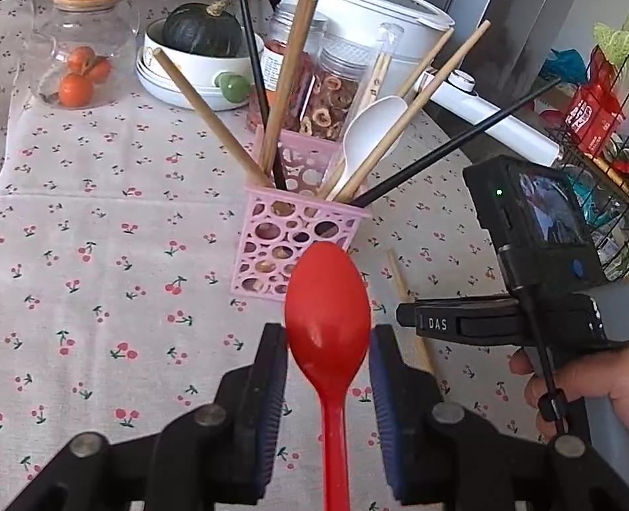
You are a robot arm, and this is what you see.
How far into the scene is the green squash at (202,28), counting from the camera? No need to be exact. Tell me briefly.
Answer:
Close to 40 centimeters.
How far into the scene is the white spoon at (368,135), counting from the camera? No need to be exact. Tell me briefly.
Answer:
Approximately 25 centimeters.
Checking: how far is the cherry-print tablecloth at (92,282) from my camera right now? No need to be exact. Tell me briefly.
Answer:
Maybe 26 centimeters.
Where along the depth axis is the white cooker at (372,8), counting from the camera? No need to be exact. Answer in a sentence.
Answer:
That's 38 centimeters.
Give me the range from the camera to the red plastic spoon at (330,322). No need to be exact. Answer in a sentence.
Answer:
It's roughly 12 centimeters from the lens.
